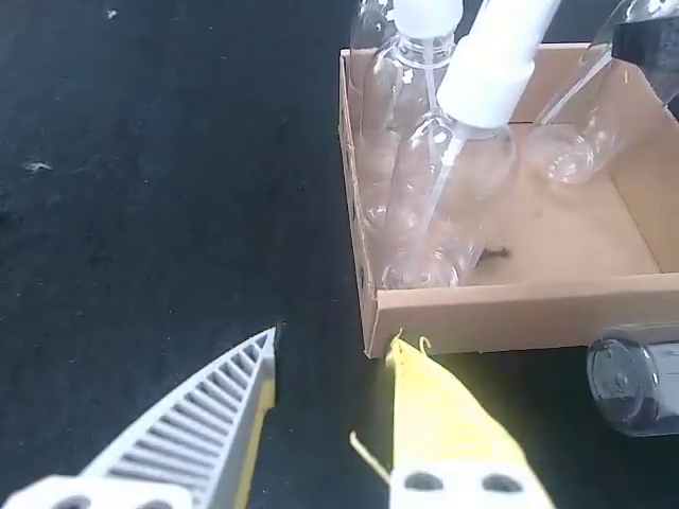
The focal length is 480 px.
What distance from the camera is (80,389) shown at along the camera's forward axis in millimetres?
207

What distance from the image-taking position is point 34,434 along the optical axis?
19.6 cm

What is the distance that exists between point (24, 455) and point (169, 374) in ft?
0.202

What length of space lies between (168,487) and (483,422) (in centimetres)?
5.6

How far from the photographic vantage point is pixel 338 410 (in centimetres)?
20.3

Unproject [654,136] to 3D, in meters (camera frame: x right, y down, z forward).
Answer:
(0.163, -0.056, 0.240)

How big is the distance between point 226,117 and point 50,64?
0.444 ft

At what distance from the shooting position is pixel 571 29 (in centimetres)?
35.9

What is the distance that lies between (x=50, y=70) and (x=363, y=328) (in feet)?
0.906

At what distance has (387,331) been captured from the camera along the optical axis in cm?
18.4

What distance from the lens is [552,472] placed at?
0.191 meters

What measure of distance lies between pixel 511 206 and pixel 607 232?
49 mm

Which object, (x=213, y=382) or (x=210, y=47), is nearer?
(x=213, y=382)

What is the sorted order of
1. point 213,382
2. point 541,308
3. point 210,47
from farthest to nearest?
point 210,47, point 541,308, point 213,382

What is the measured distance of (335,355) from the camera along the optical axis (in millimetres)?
216

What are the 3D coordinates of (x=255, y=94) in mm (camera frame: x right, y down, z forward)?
(-46, -99, 312)

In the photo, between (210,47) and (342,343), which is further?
(210,47)

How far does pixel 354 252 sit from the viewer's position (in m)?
0.239

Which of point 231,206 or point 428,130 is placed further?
point 231,206

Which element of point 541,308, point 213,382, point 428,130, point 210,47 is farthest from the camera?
point 210,47

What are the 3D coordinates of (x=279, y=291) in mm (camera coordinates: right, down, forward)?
(-23, 21, 234)

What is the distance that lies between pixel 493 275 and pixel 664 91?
11.2 centimetres

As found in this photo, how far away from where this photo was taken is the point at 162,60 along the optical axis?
331 mm
